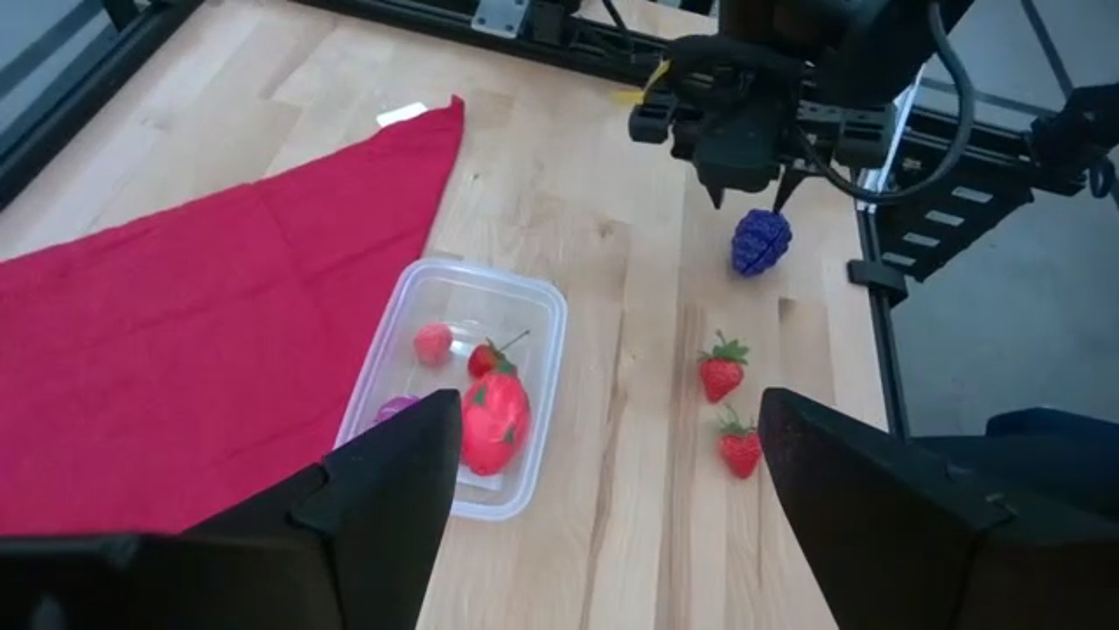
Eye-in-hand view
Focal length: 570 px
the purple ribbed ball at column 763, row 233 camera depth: 19.5 in
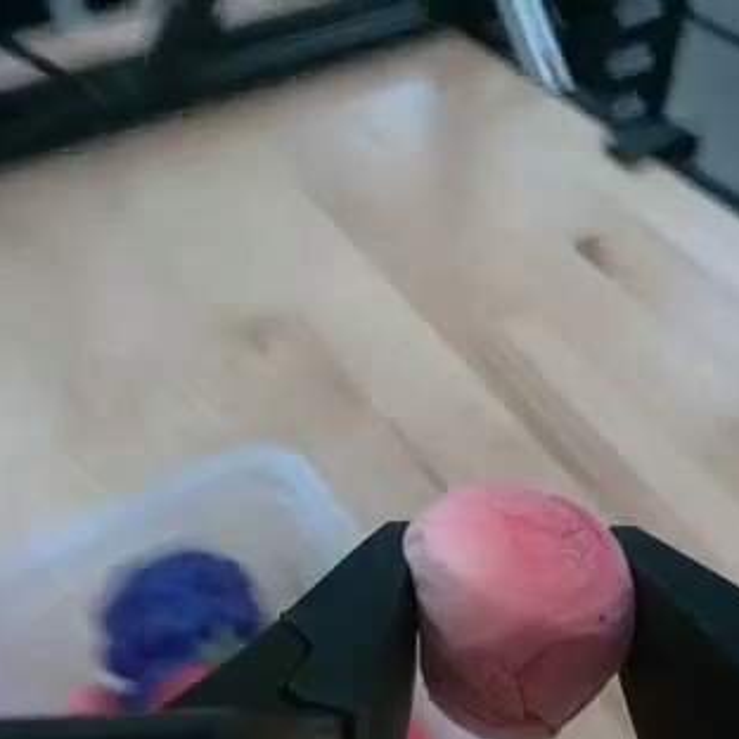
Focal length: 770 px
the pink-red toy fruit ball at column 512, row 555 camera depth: 3.5 in
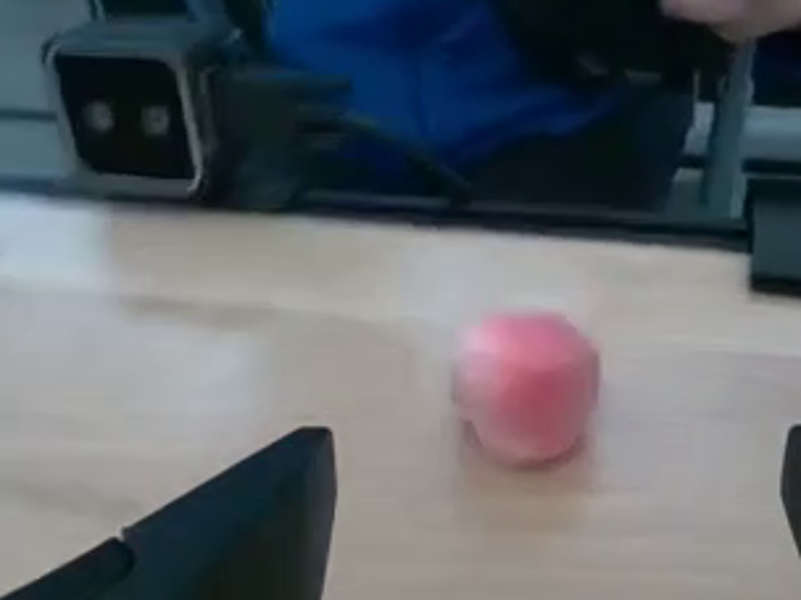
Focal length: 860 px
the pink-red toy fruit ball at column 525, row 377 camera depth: 6.4 in
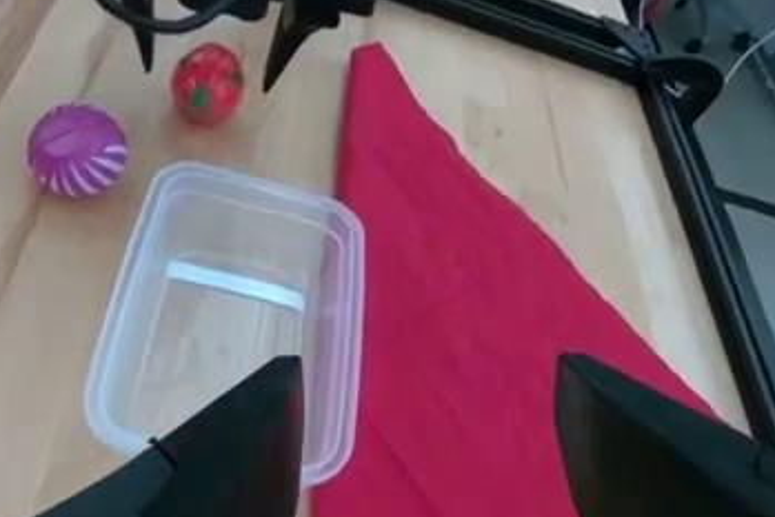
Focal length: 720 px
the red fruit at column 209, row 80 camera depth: 18.3 in
